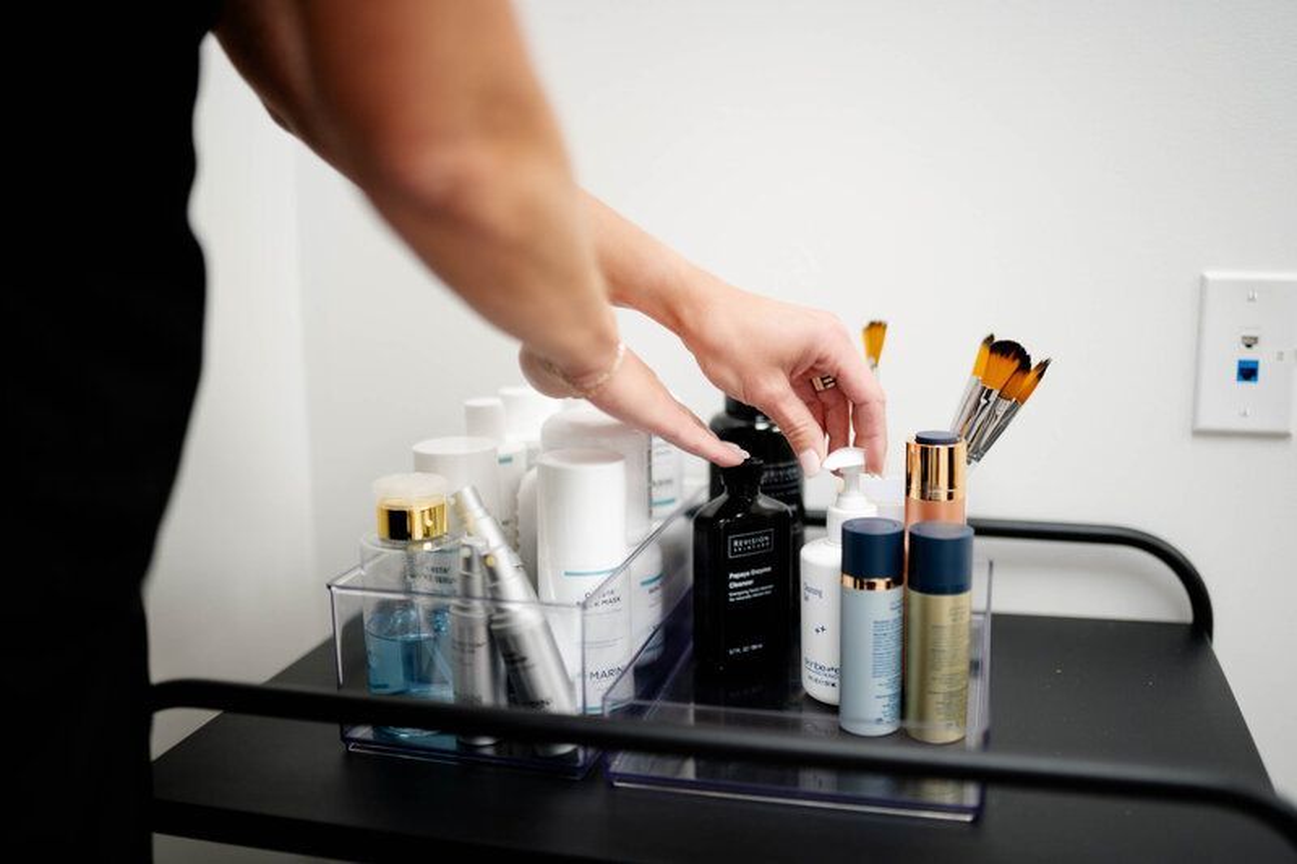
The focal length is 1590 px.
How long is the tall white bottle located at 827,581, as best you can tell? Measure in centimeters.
Measured along its longest side, the tall white bottle located at 827,581 is about 15.0 cm.
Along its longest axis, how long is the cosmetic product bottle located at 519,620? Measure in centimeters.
The estimate for the length of the cosmetic product bottle located at 519,620 is 16.2 cm.
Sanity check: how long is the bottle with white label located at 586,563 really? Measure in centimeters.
From one end to the other, the bottle with white label located at 586,563 is roughly 15.6 cm.
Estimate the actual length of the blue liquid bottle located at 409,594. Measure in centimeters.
The span of the blue liquid bottle located at 409,594 along its longest direction is 15.8 cm.
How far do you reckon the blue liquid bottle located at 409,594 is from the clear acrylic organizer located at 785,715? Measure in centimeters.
The segment joining the blue liquid bottle located at 409,594 and the clear acrylic organizer located at 785,715 has a length of 22.9 cm.
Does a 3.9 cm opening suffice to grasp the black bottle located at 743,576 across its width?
no
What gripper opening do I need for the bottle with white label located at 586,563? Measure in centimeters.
Side to side, the width of the bottle with white label located at 586,563 is about 5.2 cm.
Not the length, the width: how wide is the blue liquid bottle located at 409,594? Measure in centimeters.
To fit around the blue liquid bottle located at 409,594, the fingers should spread 4.8 cm.
